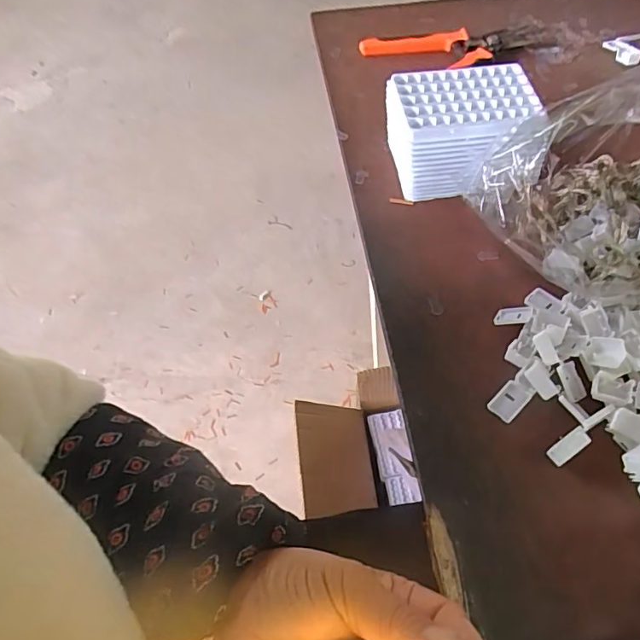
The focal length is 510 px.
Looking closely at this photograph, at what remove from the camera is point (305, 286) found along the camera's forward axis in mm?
1376

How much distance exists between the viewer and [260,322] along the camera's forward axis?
131.7 centimetres

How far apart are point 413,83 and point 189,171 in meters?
1.36

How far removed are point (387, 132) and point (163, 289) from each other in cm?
101.7

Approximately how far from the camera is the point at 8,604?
0.607ft

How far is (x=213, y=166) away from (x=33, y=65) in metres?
0.91

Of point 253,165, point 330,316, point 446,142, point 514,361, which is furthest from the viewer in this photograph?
point 253,165

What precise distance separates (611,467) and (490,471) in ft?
0.27

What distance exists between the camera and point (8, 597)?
0.18 metres

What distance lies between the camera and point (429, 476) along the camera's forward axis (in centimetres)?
32.1

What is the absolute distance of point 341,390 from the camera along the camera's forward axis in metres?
1.19

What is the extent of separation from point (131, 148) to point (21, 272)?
0.52 m

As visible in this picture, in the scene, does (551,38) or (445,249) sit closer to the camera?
(445,249)

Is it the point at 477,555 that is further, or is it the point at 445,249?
the point at 445,249

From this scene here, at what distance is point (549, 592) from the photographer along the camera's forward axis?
27.3 centimetres

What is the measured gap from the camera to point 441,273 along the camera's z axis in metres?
0.42

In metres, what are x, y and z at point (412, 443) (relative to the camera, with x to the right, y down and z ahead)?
(0.066, 0.086, 0.341)

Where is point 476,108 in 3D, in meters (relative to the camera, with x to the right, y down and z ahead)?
(0.140, -0.185, 0.442)

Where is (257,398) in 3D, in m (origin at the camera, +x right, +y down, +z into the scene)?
(-0.135, 0.186, 1.208)

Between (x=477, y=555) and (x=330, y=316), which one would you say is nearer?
(x=477, y=555)

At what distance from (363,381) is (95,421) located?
1.902 feet

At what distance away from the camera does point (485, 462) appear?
1.049 feet

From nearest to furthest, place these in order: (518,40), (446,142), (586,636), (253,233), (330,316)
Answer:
(586,636)
(446,142)
(518,40)
(330,316)
(253,233)
